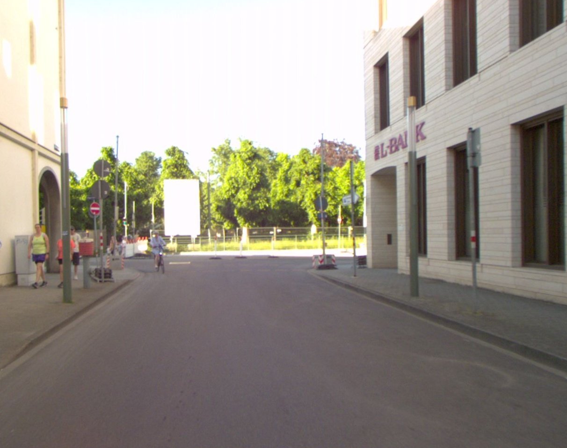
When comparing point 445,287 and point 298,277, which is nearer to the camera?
point 445,287

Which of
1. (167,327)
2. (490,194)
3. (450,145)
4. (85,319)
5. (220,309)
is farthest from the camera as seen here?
(450,145)

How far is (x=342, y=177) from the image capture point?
53.1m

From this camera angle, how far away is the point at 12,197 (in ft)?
35.9

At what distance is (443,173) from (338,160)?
191 feet

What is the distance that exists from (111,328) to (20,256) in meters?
5.38

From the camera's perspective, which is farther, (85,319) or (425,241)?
(425,241)

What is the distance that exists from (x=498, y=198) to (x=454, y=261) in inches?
97.5

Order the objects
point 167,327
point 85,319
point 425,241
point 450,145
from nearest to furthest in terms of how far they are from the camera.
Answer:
point 167,327 → point 85,319 → point 450,145 → point 425,241

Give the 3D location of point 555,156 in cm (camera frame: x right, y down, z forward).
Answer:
(505, -127, 915)

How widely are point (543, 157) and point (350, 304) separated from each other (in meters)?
5.08

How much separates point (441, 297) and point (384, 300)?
143 cm

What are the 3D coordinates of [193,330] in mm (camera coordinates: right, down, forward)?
(-1641, 1875, 7276)

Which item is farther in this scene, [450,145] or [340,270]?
[340,270]

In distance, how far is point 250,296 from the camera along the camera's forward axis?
11.4m

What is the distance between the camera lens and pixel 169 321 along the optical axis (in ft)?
26.2

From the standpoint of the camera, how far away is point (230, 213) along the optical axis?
4874 centimetres

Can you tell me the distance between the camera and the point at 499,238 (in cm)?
1015

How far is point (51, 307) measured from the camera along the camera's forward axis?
8.61 metres

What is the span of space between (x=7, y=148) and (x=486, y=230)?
12.3 metres

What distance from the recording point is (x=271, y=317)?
8.68 m

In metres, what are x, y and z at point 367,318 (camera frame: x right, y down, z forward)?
(1.59, 1.92, 8.88)

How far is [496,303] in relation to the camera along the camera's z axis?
10.0 m
